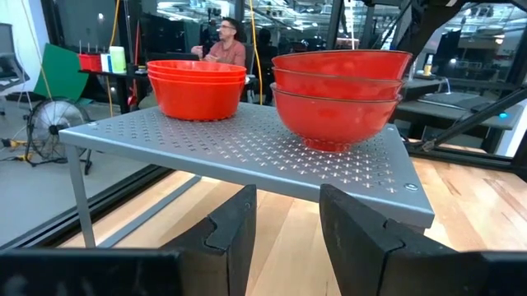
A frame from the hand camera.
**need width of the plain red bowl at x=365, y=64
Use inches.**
0.7 inches

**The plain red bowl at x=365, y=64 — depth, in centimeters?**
19.7 centimeters

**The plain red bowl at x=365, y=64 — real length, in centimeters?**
10.8 centimeters

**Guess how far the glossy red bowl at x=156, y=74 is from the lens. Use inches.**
11.9 inches

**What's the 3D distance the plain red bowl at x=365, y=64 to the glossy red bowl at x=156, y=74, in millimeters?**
226 millimeters

